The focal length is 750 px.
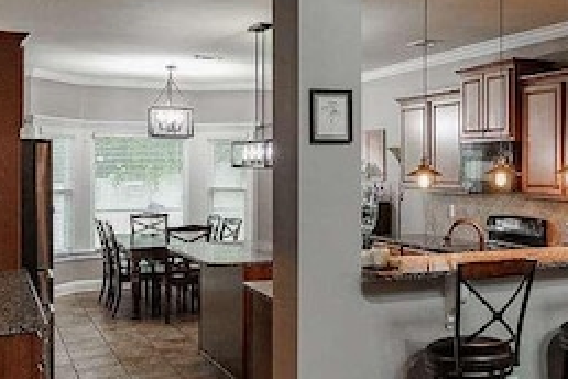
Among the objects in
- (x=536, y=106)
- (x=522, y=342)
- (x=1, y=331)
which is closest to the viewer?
(x=1, y=331)

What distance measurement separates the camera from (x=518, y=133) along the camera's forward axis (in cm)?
601

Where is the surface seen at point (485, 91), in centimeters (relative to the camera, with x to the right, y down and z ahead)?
(178, -87, 641)

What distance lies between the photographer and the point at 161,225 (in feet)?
33.7

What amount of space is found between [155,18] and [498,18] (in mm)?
2718

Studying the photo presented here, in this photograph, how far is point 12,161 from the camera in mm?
5200

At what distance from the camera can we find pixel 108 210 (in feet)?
34.4

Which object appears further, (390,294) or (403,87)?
(403,87)

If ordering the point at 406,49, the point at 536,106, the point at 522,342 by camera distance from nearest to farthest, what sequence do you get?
the point at 522,342 < the point at 536,106 < the point at 406,49

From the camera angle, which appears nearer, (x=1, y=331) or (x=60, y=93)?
(x=1, y=331)

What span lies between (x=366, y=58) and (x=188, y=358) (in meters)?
3.75

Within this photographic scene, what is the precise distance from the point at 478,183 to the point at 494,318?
3.20 metres

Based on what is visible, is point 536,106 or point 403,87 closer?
point 536,106

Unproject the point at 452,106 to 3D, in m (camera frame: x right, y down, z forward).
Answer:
(1.66, -0.81, 7.18)

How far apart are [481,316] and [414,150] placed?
13.8 ft

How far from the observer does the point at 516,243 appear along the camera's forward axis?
660cm

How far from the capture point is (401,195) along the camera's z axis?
8805 mm

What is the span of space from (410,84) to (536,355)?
5032mm

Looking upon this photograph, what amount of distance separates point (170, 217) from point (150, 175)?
2.09ft

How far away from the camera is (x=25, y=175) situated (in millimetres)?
5810

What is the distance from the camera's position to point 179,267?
8.55m

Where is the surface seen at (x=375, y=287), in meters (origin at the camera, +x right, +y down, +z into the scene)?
(0.46, 0.48, 3.73)

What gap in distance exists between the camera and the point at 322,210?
3.59 meters
